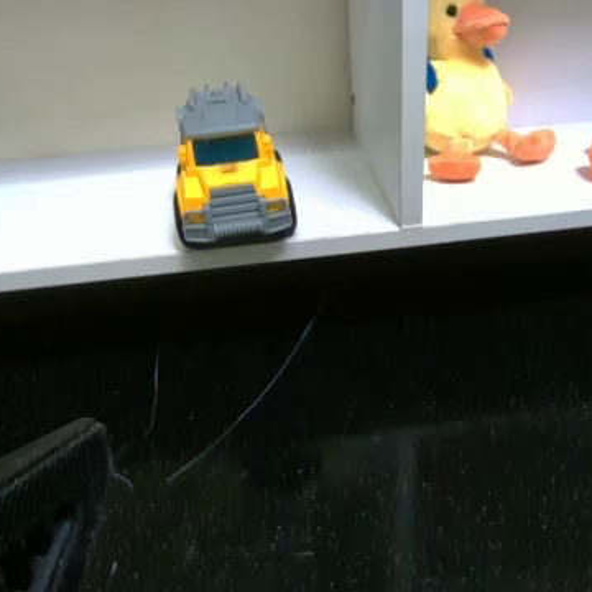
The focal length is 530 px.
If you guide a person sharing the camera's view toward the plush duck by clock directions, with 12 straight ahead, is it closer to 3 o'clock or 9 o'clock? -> 3 o'clock
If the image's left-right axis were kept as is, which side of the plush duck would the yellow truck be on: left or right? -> left
